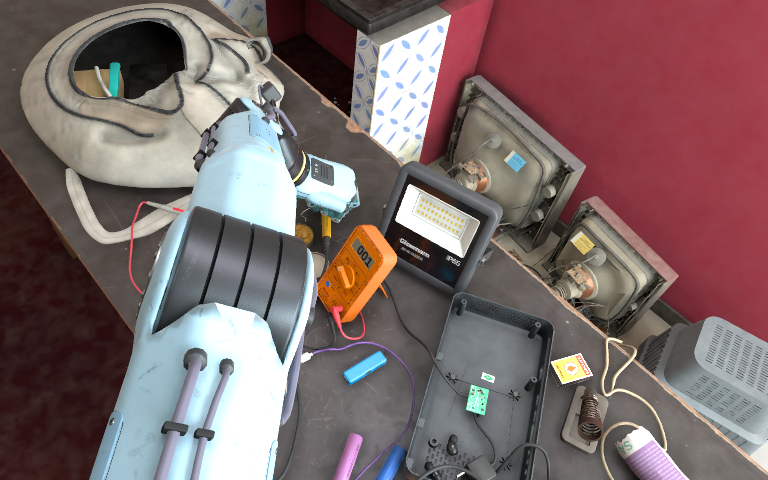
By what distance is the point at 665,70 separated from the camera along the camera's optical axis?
1438mm

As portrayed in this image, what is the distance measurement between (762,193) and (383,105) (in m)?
1.00

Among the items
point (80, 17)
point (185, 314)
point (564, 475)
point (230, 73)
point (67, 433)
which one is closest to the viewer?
point (185, 314)

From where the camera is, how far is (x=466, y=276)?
84.8cm

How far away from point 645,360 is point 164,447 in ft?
5.30

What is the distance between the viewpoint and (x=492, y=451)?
0.74m

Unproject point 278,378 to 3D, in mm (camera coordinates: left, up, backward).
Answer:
(64, -85, -353)

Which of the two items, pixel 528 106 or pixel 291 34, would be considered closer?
pixel 528 106

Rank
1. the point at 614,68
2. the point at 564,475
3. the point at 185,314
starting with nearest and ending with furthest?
the point at 185,314 < the point at 564,475 < the point at 614,68

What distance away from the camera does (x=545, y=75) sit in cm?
171.4

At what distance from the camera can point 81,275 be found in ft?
5.58

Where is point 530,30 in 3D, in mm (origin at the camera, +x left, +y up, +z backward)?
(-424, 607, -1675)

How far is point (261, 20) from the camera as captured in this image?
7.696 feet

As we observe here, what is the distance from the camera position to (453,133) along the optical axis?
2.00 meters

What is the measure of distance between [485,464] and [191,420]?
500 mm

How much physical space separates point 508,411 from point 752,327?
1.20 m

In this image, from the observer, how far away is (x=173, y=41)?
3.904 feet

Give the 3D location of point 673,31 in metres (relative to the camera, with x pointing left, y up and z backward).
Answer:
(-0.690, 0.497, -1.377)

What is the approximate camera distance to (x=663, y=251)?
1709 mm

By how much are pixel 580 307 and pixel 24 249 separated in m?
1.70

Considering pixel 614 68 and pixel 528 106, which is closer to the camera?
pixel 614 68

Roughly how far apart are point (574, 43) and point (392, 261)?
112.5 cm

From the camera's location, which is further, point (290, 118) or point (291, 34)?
point (291, 34)
